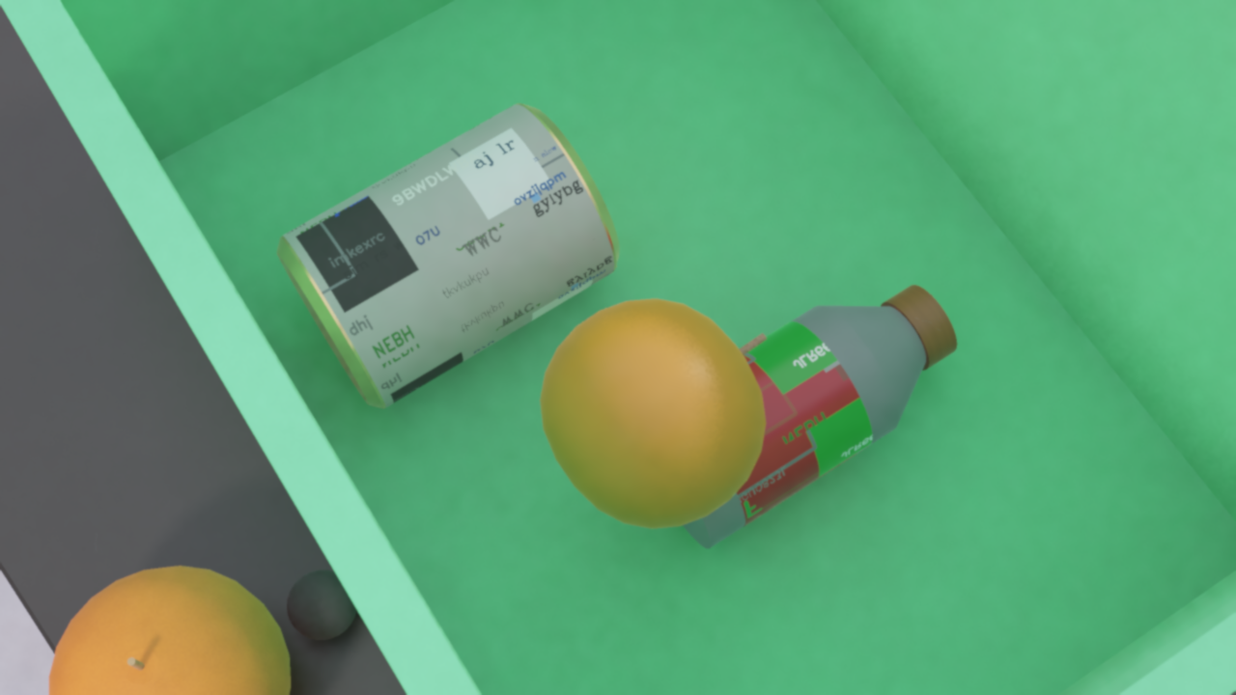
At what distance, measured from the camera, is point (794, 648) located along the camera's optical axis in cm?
57.1

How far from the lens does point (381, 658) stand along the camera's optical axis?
0.573 m

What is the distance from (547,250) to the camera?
560 mm

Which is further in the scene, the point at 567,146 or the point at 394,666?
the point at 567,146

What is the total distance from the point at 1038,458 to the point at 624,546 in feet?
0.534

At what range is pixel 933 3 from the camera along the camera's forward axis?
0.578m

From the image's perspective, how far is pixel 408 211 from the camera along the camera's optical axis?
0.552m

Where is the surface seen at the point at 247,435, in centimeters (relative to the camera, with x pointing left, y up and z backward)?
(14.4, -3.4, -60.3)

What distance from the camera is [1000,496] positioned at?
23.25 inches

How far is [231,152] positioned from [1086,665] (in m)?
0.394

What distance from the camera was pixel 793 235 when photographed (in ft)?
2.063

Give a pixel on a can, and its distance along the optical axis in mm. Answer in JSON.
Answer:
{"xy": [452, 253], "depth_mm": 549}

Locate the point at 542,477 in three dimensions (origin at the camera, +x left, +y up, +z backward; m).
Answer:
(0.029, -0.050, -0.594)

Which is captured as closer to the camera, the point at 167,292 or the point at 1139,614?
the point at 1139,614

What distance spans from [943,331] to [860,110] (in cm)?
12.2

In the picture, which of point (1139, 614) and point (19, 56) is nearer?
point (1139, 614)

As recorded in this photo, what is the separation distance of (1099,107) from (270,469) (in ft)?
1.086

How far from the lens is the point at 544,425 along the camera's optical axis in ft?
1.639
